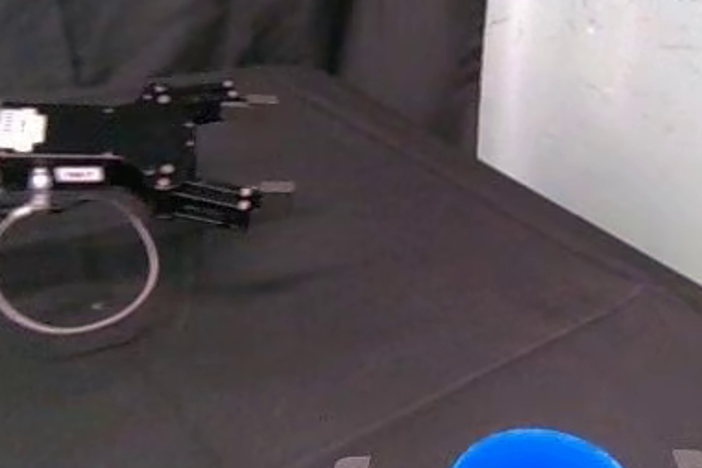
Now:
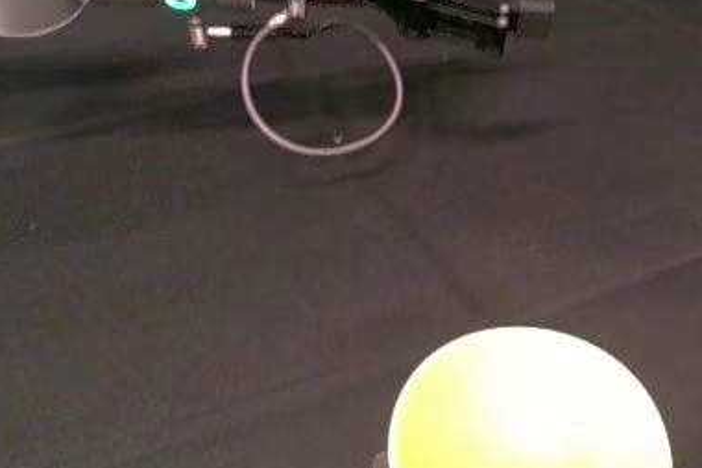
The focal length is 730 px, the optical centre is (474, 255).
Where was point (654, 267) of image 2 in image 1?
[390, 415]
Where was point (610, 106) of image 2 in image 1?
[364, 253]
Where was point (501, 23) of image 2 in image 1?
[243, 205]
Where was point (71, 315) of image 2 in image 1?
out of view
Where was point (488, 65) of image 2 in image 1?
[253, 215]
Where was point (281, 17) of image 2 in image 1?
[25, 209]
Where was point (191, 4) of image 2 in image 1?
out of view
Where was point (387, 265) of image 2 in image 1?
[138, 439]
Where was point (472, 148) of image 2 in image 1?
[230, 306]
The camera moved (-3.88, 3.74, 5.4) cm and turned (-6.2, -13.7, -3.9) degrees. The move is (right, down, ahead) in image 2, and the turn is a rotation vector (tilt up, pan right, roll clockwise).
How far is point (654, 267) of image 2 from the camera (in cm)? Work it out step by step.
Same point in image 1: (390, 415)
Lens distortion: small
Corrected for the turn = (390, 415) rotated by (6.2, 13.7, 3.9) degrees = (557, 333)
Shift in x = 557 - 654 = -97 px
Pixels from centre = 557 - 474 = 83 px
Depth = (focal length × move right - pixels from centre × move ahead) / shift = (730 × (-3.88) - 83 × 5.4) / (-97) = (-2832.4 - 448.2) / (-97) = -3280.6 / (-97) = 33.8 cm
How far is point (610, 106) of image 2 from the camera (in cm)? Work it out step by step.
Same point in image 1: (364, 253)
Lens distortion: small
Corrected for the turn = (364, 253) rotated by (6.2, 13.7, 3.9) degrees = (543, 172)
Shift in x = 543 - 610 = -67 px
Pixels from centre = 543 - 474 = 69 px
Depth = (focal length × move right - pixels from centre × move ahead) / shift = (730 × (-3.88) - 69 × 5.4) / (-67) = (-2832.4 - 372.6) / (-67) = -3205 / (-67) = 47.8 cm
